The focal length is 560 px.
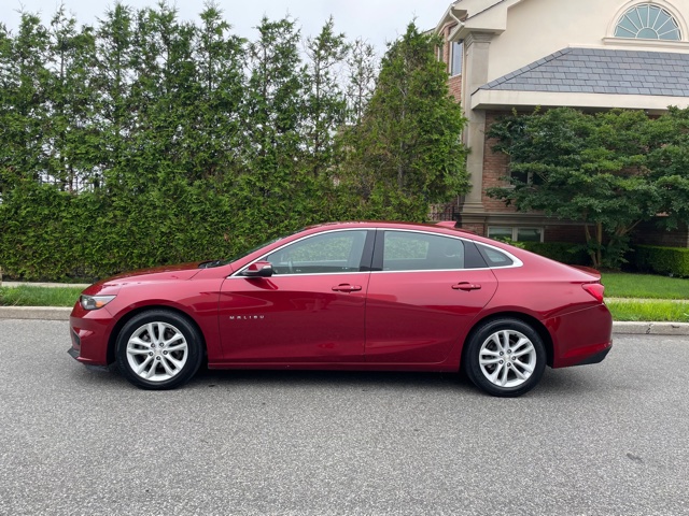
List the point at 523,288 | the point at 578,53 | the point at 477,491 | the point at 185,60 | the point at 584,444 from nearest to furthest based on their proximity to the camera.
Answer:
the point at 477,491 < the point at 584,444 < the point at 523,288 < the point at 185,60 < the point at 578,53

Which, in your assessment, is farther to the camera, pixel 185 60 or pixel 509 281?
pixel 185 60

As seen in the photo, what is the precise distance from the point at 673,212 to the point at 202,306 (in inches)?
486

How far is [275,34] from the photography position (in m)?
10.5

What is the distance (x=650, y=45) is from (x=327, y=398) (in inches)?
676

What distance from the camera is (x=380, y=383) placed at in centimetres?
525

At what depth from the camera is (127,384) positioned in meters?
5.05

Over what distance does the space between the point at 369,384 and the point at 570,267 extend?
7.03ft

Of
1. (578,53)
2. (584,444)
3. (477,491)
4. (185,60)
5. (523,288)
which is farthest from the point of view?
(578,53)

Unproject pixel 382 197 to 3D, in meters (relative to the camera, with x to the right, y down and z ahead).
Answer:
(0.75, -1.19, 10.94)

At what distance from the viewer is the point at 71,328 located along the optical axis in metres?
5.08

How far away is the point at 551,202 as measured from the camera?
44.5 ft

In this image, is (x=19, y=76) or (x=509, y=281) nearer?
(x=509, y=281)

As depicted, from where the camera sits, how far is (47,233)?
34.8 feet

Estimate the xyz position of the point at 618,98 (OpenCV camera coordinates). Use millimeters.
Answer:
(7276, -4246, 14859)

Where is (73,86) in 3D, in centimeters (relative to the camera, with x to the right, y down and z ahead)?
(-509, -323, 1052)

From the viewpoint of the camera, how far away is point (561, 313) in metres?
4.81

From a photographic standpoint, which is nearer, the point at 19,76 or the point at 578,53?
the point at 19,76

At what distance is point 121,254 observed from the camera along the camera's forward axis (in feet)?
34.9

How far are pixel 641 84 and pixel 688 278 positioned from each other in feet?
18.1

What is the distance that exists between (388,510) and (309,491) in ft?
1.51

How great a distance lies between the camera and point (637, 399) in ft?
16.1

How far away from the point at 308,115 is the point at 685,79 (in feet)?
38.4
